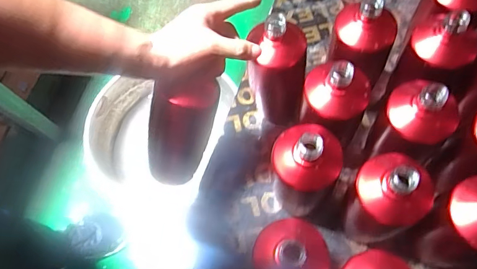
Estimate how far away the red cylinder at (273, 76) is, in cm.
56.5
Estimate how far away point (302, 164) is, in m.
0.460
